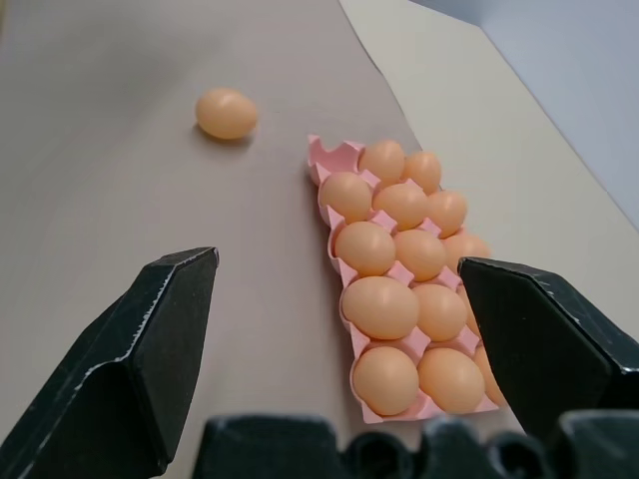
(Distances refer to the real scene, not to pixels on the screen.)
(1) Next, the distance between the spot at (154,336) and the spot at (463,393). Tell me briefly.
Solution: ~22.3 centimeters
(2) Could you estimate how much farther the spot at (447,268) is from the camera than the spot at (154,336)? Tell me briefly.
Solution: That's about 23.9 centimeters.
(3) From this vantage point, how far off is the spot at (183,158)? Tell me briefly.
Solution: It's 29.4 centimeters away.
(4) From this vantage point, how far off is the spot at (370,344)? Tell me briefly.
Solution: Its depth is about 24.4 centimeters.
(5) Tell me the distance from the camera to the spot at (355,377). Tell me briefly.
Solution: The depth is 23.0 centimeters.
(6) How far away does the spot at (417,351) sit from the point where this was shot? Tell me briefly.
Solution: Estimated at 24.9 centimeters.
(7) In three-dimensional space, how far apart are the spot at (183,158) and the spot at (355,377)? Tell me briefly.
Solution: About 19.8 centimeters.
